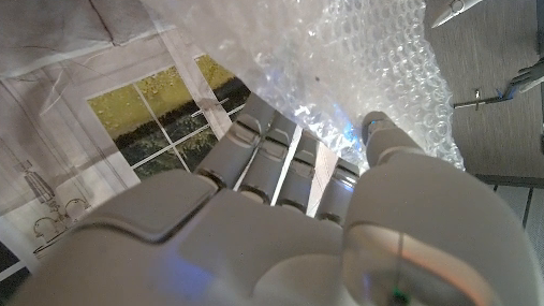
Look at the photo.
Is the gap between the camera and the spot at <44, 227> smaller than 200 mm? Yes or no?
No
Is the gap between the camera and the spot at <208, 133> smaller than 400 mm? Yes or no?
No
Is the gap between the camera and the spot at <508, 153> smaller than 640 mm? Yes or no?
No
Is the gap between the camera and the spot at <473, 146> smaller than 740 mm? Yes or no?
No
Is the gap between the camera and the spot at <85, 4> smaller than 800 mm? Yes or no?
Yes
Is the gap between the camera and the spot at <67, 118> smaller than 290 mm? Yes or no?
No
